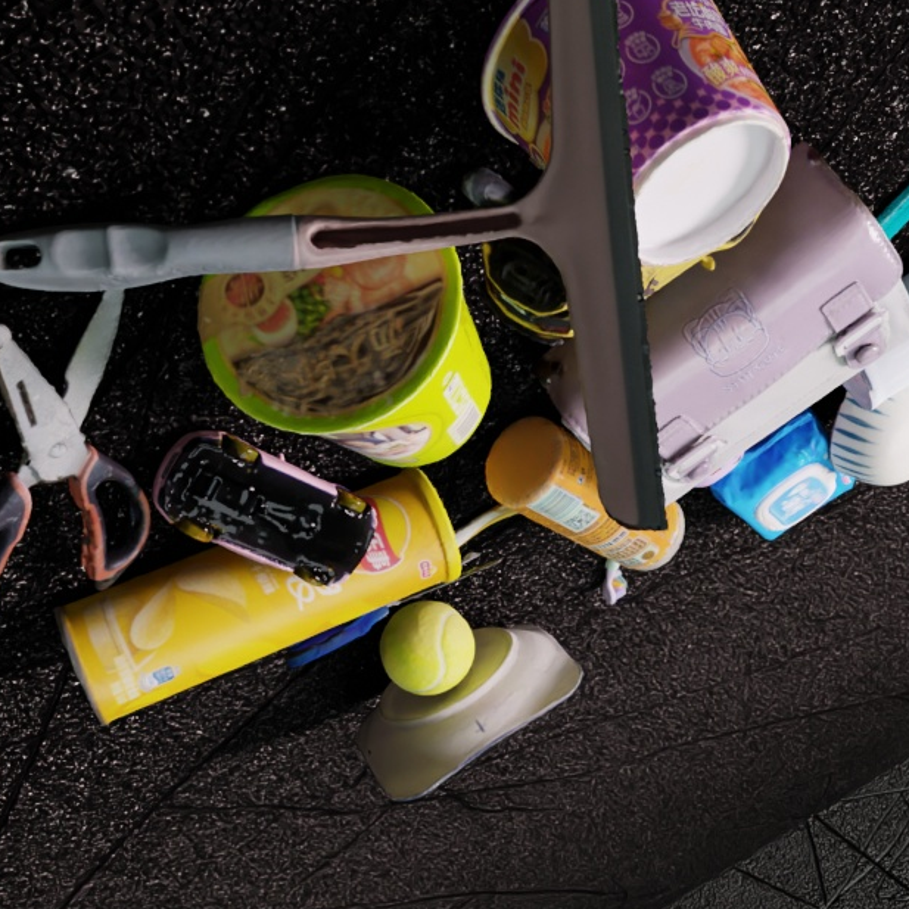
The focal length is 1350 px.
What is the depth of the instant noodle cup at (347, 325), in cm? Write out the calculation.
Edges: (198, 336), (479, 336)
Actual size across the line of sight ≈ 12.5 cm
Apparent size = 479 - 198 = 281 px
Distance = focal length × actual size / apparent size = 1350 × 12.5 / 281 = 60.1 cm
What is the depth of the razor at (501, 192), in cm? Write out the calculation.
Edges: (465, 175), (653, 292)
Actual size across the line of sight ≈ 10.8 cm
Apparent size = √((653 - 465)² + (292 - 175)²) = 221 px
Distance = focal length × actual size / apparent size = 1350 × 10.8 / 221 = 66.0 cm
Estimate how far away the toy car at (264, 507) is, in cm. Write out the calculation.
Edges: (162, 461), (364, 559)
Actual size across the line of sight ≈ 11.6 cm
Apparent size = √((364 - 162)² + (559 - 461)²) = 225 px
Distance = focal length × actual size / apparent size = 1350 × 11.6 / 225 = 69.6 cm
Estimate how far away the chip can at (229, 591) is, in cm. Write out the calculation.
Edges: (73, 668), (447, 516)
Actual size across the line of sight ≈ 22.7 cm
Apparent size = √((447 - 73)² + (668 - 516)²) = 404 px
Distance = focal length × actual size / apparent size = 1350 × 22.7 / 404 = 75.9 cm
